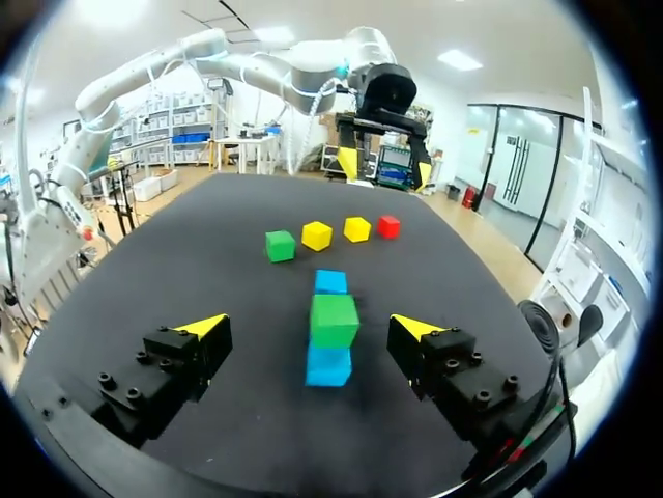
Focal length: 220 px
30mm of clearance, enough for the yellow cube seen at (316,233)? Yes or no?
no
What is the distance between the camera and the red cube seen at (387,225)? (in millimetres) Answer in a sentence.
Its depth is about 378mm.
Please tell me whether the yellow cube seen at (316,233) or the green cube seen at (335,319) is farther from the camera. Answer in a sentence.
The yellow cube is the farther one.
